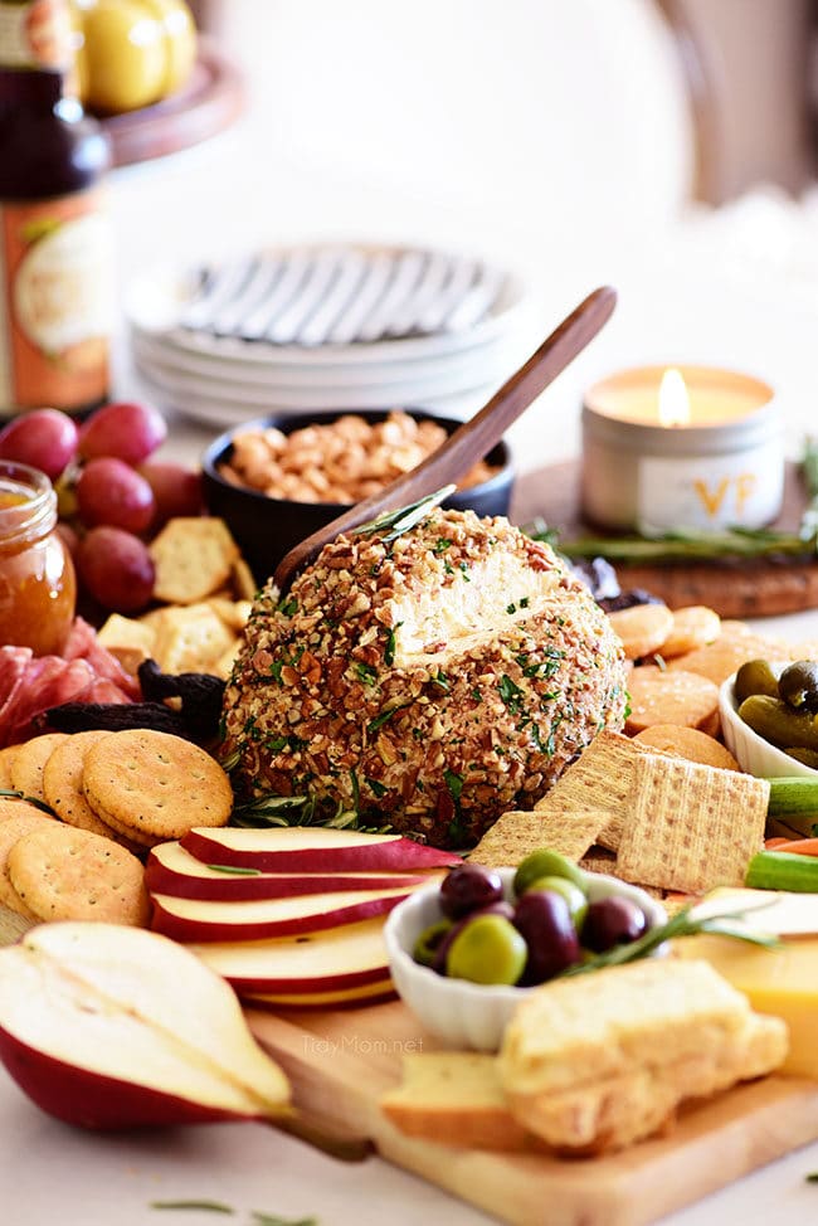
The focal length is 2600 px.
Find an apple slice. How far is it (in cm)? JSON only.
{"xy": [253, 880], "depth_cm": 73.3}
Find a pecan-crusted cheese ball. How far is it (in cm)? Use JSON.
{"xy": [424, 680], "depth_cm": 78.1}
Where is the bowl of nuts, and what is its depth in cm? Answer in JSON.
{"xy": [327, 472], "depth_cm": 100.4}
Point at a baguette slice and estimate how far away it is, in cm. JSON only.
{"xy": [629, 1051], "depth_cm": 63.6}
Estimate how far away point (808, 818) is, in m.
0.79
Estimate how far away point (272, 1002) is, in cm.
71.4
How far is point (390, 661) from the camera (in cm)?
78.3
